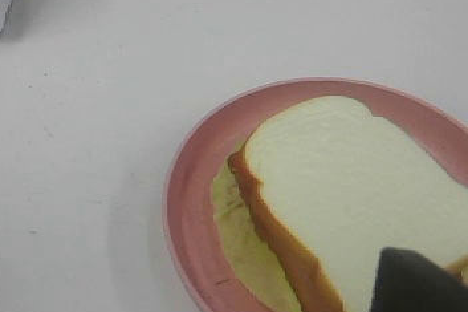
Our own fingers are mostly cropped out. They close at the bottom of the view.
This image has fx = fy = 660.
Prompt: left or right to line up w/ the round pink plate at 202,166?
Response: Easy: right.

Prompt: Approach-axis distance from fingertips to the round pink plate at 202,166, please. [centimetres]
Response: 28.6 centimetres ahead.

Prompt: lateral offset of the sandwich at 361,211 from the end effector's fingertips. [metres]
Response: For the sandwich at 361,211: 0.101 metres to the right.

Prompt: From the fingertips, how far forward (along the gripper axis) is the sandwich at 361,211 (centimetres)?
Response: Around 21.2 centimetres forward.

